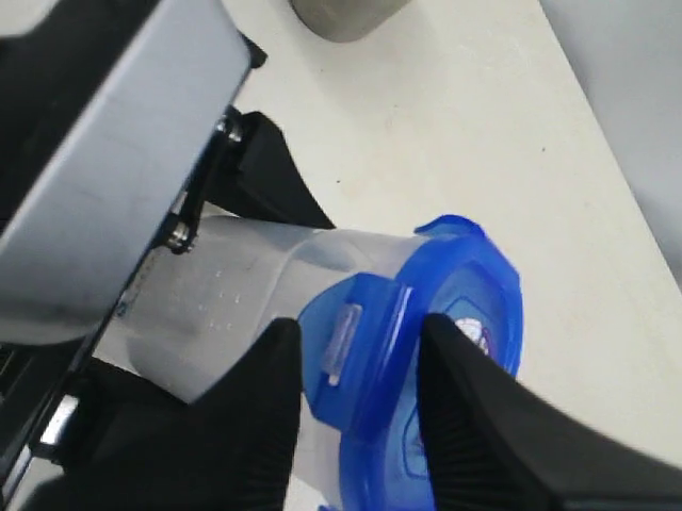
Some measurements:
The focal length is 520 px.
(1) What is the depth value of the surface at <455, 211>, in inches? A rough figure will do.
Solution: Around 13 in.
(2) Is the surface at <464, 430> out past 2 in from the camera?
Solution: Yes.
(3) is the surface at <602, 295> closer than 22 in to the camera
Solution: Yes.
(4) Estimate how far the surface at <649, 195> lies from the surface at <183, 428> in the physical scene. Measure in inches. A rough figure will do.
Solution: Around 18 in.
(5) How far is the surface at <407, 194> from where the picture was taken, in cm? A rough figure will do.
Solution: Around 32 cm.
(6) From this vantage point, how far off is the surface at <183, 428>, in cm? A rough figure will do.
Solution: Around 7 cm.
